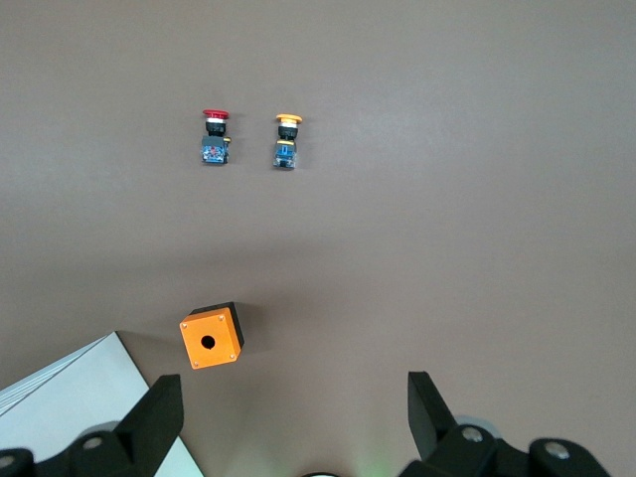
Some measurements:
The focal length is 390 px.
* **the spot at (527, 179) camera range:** 24 inches.
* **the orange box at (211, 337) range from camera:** 24 inches.
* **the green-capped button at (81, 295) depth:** Not in this picture.
